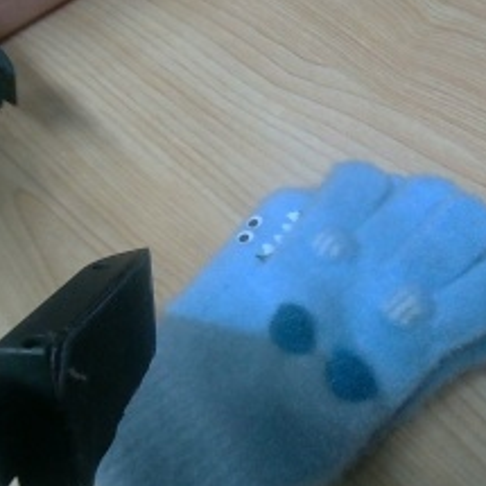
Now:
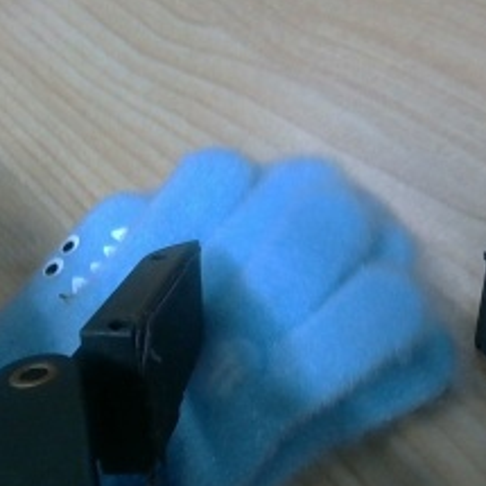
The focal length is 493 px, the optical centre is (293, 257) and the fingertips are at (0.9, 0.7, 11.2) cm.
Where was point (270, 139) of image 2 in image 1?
[386, 154]
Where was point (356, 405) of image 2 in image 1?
[482, 347]
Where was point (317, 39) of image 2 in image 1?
[417, 83]
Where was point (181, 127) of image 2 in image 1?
[314, 143]
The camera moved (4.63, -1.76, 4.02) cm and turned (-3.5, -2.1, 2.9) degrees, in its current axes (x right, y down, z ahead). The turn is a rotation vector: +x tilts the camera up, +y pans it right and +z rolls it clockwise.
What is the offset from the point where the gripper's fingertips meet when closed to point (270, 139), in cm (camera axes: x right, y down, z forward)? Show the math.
In image 1: (386, 154)
Lens distortion: small
Without the rotation = (386, 154) rotated by (3.5, 2.1, -2.9) degrees = (400, 116)
Disparity in x = 400 - 270 = 130 px
Pixels from centre = 400 - 293 = 107 px
Depth = (focal length * move right - pixels from centre * move ahead) / disparity = (493 * 4.63 - 107 * 4.02) / 130 = (2282.59 - 430.14) / 130 = 1852.45 / 130 = 14.2 cm
Right of the camera = (x - centre x) * depth / focal length = (270 - 293) * 14.2 / 493 = -0.7 cm
Down from the camera = (y - centre y) * depth / focal length = (139 - 257) * 14.2 / 493 = -3.4 cm
From the fingertips = (right, down, depth) - fingertips = (-0.7, -3.4, 14.2) - (0.9, 0.7, 11.2) = (-1.6, -4.1, 3.0) cm
Between the fingers? no
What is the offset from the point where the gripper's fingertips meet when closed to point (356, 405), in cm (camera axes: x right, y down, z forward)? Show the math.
In image 1: (482, 347)
Lens distortion: small
Without the rotation = (482, 347) rotated by (3.5, 2.1, -2.9) degrees = (505, 307)
Disparity in x = 505 - 356 = 149 px
Pixels from centre = 505 - 293 = 212 px
Depth = (focal length * move right - pixels from centre * move ahead) / disparity = (493 * 4.63 - 212 * 4.02) / 149 = (2282.59 - 852.24) / 149 = 1430.35 / 149 = 9.6 cm
Right of the camera = (x - centre x) * depth / focal length = (356 - 293) * 9.6 / 493 = 1.2 cm
Down from the camera = (y - centre y) * depth / focal length = (405 - 257) * 9.6 / 493 = 2.9 cm
From the fingertips = (right, down, depth) - fingertips = (1.2, 2.9, 9.6) - (0.9, 0.7, 11.2) = (0.3, 2.2, -1.6) cm
Between the fingers? maybe
